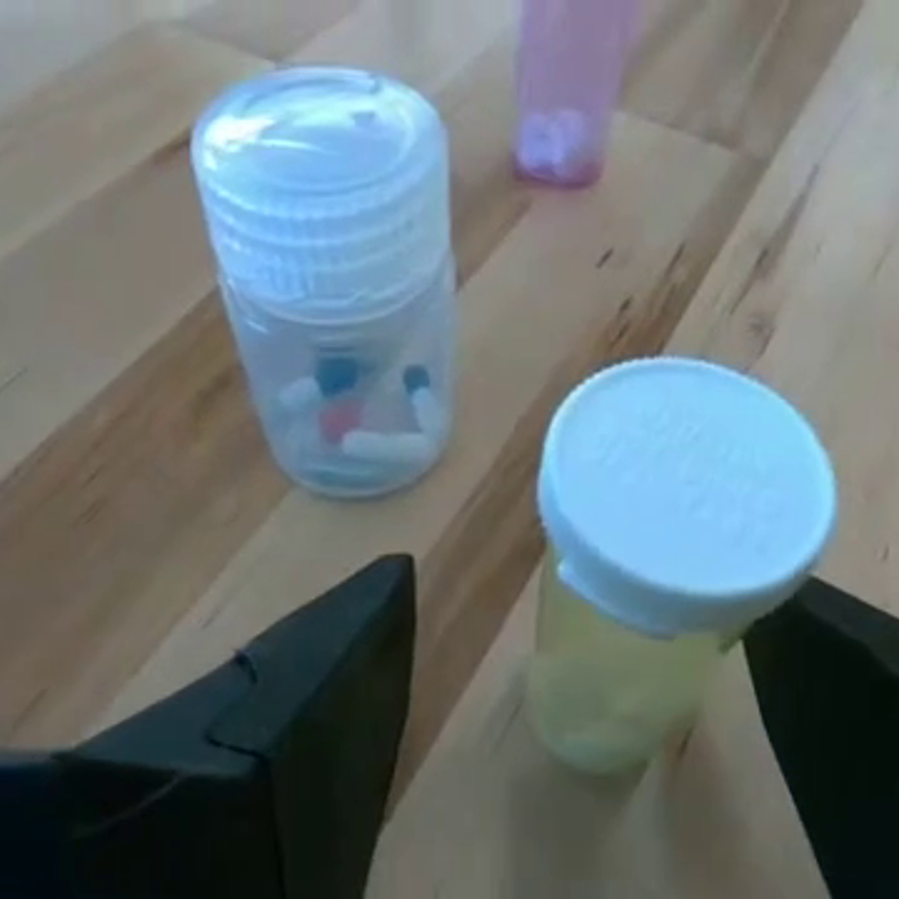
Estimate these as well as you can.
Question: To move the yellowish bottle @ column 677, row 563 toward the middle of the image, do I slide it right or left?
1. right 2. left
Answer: 2

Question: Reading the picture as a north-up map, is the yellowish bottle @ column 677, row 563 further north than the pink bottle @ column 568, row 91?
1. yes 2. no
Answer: 2

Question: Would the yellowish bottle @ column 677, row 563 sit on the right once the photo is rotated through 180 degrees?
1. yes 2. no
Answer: 2

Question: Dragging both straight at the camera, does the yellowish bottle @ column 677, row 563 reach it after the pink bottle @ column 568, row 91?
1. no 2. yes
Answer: 1

